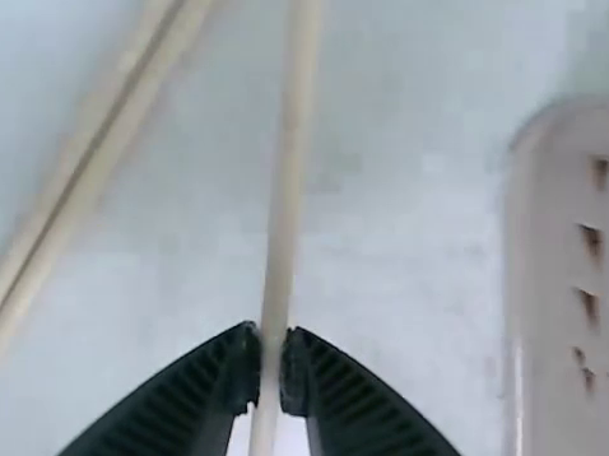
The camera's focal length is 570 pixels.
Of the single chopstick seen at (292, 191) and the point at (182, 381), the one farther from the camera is the single chopstick seen at (292, 191).
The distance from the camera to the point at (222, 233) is 5.9 in.
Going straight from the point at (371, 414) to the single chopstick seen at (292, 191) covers 2.6 in.
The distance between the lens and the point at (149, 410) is 3.9 in.
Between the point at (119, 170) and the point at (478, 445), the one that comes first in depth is the point at (119, 170).
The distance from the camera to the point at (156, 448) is 3.5 in.
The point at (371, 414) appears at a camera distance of 3.8 in.
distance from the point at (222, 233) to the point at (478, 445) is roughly 4.1 in
